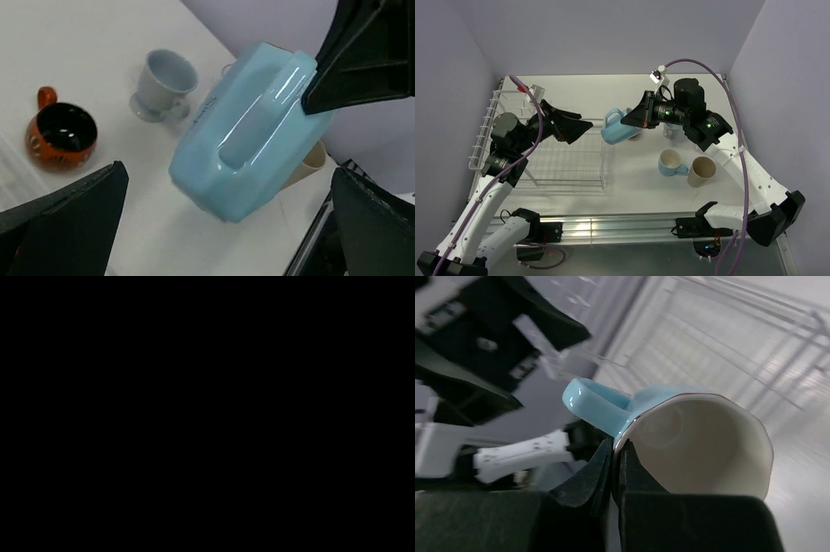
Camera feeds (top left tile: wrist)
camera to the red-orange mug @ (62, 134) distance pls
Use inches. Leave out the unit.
19.2
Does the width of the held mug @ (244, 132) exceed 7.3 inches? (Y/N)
N
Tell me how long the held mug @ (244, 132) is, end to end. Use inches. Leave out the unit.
4.6
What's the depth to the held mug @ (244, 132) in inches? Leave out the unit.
8.7
